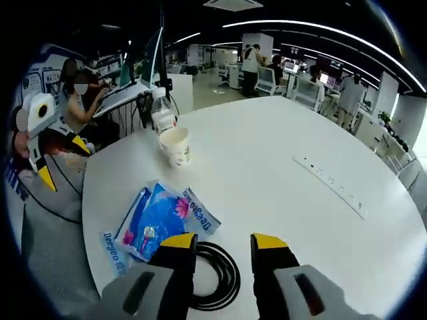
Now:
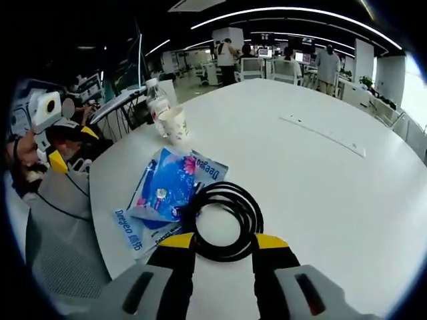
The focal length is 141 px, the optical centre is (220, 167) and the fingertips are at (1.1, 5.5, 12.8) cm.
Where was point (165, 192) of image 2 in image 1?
[153, 231]
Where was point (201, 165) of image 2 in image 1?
[194, 210]
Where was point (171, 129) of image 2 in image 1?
[170, 154]
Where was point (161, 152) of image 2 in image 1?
[154, 185]
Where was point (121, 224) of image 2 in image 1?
[109, 249]
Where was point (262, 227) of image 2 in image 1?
[238, 287]
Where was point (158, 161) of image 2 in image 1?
[151, 193]
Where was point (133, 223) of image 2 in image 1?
[120, 252]
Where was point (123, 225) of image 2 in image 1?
[111, 251]
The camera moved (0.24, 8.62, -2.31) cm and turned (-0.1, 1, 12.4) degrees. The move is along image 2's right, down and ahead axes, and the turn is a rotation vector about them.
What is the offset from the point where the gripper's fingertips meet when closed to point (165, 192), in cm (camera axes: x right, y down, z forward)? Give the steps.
Same point in image 1: (153, 231)
Lens distortion: too large to triangulate
Depth ≈ 21.6 cm
Right of the camera ≈ -9.1 cm
Down from the camera ≈ 4.1 cm
Offset = (right, down, depth) − fingertips = (-9.1, 4.1, 21.6) − (1.1, 5.5, 12.8) = (-10.2, -1.4, 8.8) cm
Would the fingertips close on that exact spot? no
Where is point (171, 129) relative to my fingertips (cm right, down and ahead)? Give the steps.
Same point in image 1: (170, 154)
Lens distortion: too large to triangulate
Depth ≈ 31.0 cm
Right of the camera ≈ -11.7 cm
Down from the camera ≈ -9.1 cm
Offset = (right, down, depth) − fingertips = (-11.7, -9.1, 31.0) − (1.1, 5.5, 12.8) = (-12.8, -14.6, 18.2) cm
Would the fingertips close on that exact spot? no
